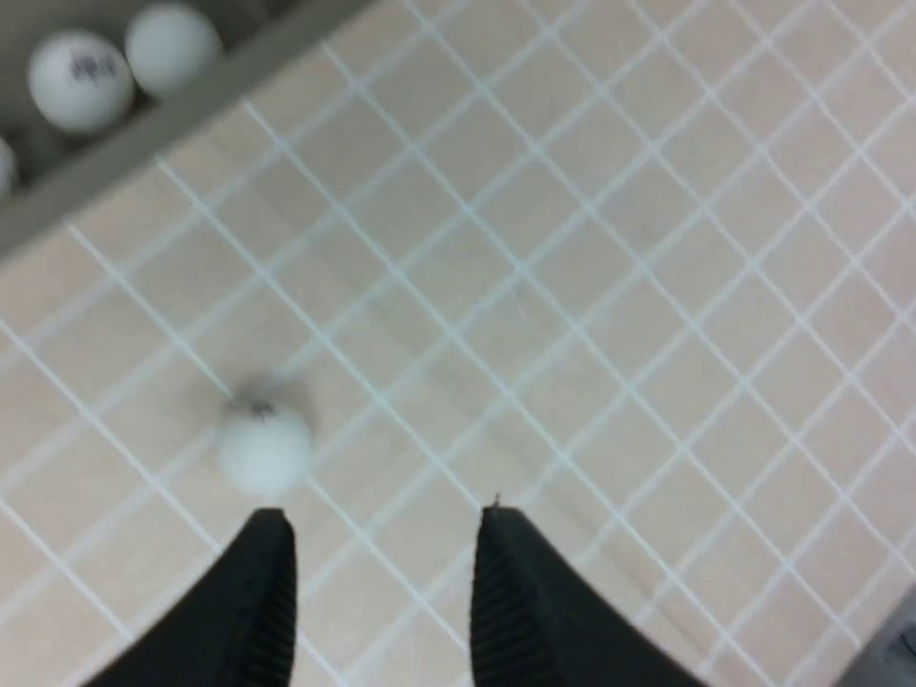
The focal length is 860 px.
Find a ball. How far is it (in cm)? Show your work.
Position in the image: (79, 77)
Edges: (35, 104), (124, 60)
Span in the image = √((124 - 35)² + (104 - 60)²) = 99 px
Actual span ≈ 3.9 cm
Depth = focal length × actual span / span in the image = 860 × 3.9 / 99 = 33.9 cm
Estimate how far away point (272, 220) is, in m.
0.383
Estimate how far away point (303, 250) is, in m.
0.384
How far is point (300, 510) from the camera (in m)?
0.369
